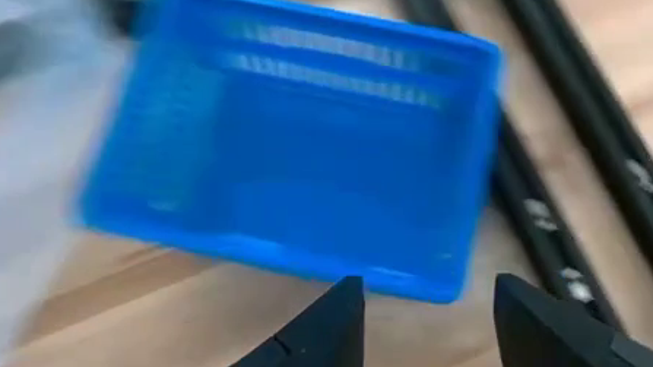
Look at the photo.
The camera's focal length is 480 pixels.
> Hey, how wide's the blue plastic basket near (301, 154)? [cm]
Roughly 16.6cm.
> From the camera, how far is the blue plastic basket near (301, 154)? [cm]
Depth: 25.6cm.
